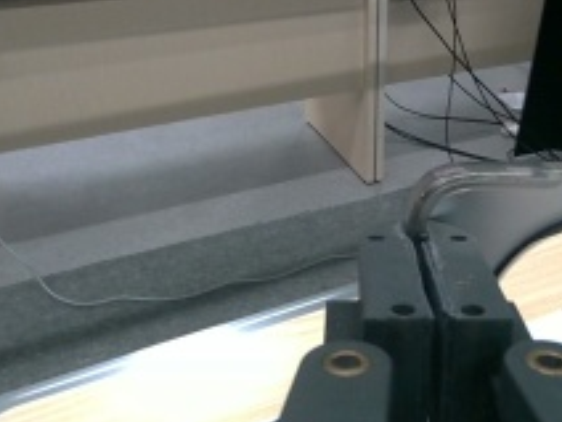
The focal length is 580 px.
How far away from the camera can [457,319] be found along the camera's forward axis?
0.074m

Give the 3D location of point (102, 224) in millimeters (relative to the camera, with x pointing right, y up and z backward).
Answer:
(-528, -42, -1825)

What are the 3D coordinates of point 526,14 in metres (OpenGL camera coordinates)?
(0.746, 0.599, -1.681)

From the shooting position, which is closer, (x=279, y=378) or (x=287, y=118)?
(x=279, y=378)

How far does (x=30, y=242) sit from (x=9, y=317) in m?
0.324

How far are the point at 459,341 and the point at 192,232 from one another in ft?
5.553

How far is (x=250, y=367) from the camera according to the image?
0.411 m

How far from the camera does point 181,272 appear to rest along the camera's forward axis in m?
1.585

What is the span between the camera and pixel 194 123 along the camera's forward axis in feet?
7.867

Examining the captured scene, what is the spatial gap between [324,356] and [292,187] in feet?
6.073

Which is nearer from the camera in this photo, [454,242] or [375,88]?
[454,242]

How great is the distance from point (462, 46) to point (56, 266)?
1.310 meters

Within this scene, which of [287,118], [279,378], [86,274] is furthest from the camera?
[287,118]

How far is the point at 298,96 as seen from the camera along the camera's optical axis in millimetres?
1665

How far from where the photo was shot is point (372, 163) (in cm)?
183.7

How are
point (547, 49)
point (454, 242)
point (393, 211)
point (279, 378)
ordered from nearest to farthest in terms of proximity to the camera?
1. point (454, 242)
2. point (279, 378)
3. point (547, 49)
4. point (393, 211)

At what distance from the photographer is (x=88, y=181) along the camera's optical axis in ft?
6.748

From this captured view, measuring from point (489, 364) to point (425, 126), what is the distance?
219.8 cm

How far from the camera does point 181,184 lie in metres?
1.994

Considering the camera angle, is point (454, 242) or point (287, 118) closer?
point (454, 242)

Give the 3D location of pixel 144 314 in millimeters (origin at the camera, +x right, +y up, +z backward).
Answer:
(-327, -254, -1460)

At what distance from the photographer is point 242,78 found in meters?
1.587

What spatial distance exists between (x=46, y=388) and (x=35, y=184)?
96.1cm
